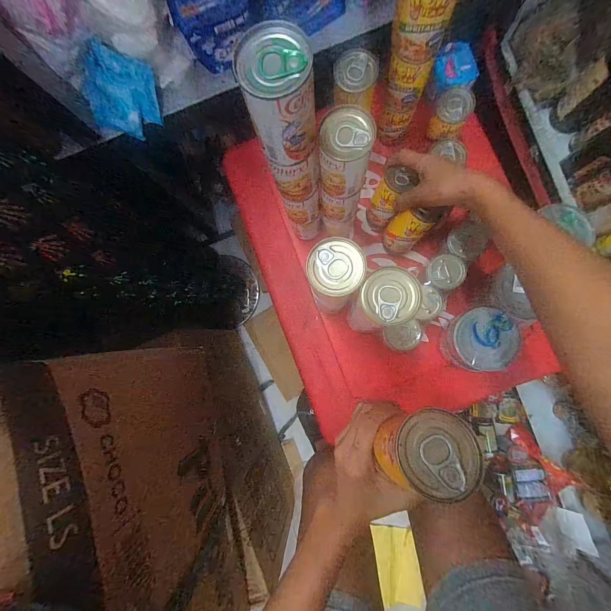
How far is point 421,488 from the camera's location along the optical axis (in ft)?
0.571

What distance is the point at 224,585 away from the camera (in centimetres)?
43.8

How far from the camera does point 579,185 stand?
18.90 inches

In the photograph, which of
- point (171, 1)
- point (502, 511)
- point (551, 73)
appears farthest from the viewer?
point (502, 511)

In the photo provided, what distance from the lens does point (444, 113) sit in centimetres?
42.9

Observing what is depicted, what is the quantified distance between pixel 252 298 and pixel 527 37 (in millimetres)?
871

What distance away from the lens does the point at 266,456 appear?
76.5cm

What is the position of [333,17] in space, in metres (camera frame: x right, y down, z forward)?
(0.043, -0.442, 0.446)

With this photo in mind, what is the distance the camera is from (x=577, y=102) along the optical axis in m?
0.462

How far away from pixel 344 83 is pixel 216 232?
27.78 inches

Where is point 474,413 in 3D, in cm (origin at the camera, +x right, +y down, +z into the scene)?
(50.2, 32.2, 86.3)

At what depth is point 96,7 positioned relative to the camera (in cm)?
33.0

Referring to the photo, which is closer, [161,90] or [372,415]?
[372,415]

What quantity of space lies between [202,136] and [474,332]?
86.1cm

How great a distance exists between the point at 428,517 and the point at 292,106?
0.515 meters

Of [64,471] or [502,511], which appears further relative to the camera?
[502,511]

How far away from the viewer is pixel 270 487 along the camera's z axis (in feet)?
2.359

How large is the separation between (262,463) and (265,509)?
100mm

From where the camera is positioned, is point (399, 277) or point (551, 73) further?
point (551, 73)

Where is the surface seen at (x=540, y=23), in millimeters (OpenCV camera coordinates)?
(386, -463, 476)

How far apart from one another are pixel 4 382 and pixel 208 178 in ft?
2.655

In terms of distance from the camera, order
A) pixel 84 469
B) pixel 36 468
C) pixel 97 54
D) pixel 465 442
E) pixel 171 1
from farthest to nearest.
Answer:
pixel 97 54
pixel 171 1
pixel 84 469
pixel 36 468
pixel 465 442

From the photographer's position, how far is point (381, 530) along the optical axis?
36.25 inches
